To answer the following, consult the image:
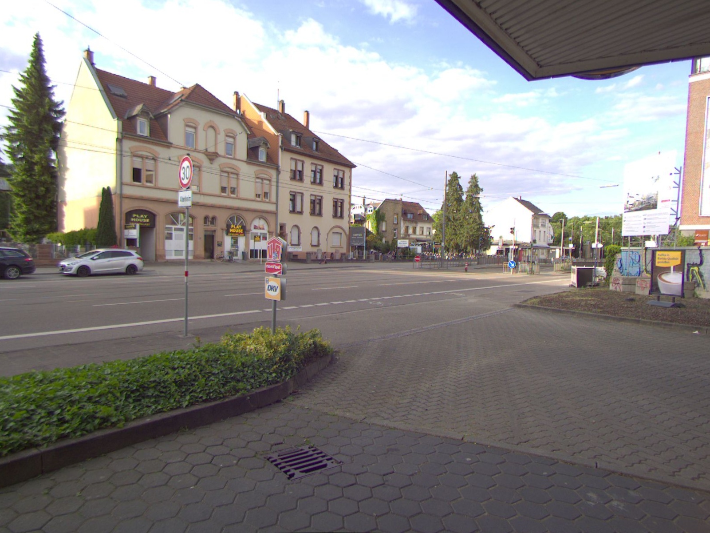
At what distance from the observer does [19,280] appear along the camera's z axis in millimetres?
17702

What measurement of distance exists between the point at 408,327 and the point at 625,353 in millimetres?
4150

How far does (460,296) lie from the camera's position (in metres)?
17.2

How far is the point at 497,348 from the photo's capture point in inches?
306

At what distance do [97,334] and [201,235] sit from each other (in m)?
30.7

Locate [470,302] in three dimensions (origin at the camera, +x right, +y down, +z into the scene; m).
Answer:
(3.95, 1.18, 15.26)

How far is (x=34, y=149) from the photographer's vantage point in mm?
36975

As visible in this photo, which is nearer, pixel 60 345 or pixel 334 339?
pixel 60 345

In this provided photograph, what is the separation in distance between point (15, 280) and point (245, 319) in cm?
1399

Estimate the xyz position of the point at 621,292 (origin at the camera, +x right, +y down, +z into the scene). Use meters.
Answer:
(9.35, 0.90, 15.95)

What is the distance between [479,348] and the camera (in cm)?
780

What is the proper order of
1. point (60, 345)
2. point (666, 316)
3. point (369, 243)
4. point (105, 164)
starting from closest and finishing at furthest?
point (60, 345), point (666, 316), point (105, 164), point (369, 243)

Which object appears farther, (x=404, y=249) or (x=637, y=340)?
(x=404, y=249)

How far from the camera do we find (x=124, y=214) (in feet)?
106

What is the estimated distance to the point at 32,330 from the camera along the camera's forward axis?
840cm

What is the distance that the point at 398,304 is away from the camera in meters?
14.1

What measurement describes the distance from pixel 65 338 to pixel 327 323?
17.2ft

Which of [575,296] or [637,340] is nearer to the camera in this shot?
[637,340]

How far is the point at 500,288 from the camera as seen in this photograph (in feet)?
67.4

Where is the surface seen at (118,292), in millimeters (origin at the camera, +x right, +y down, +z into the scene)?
(-7955, 827, 14248)

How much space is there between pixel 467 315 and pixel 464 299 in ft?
14.6

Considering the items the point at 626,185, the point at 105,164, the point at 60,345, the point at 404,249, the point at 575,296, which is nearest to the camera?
the point at 60,345

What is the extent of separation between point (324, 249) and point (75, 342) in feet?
143
